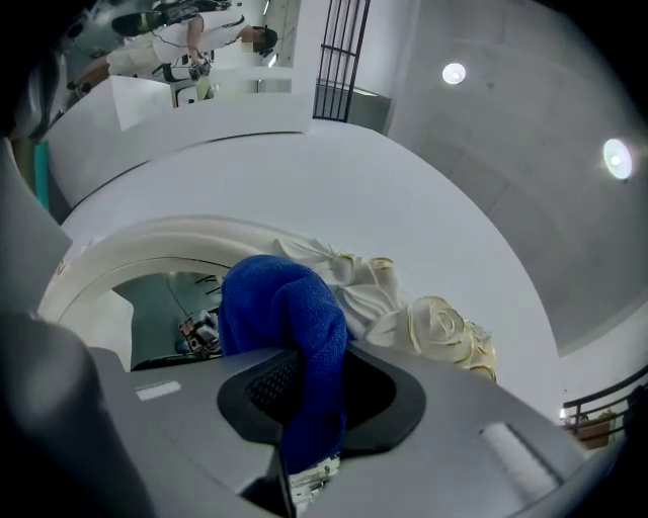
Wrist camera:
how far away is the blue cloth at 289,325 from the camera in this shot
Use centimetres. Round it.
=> about 9 centimetres
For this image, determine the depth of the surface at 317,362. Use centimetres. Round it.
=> about 8 centimetres
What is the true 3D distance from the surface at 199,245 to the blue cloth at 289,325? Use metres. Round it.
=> about 0.13 metres
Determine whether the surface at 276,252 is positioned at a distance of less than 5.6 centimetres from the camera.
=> no
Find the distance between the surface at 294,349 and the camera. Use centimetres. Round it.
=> about 9 centimetres
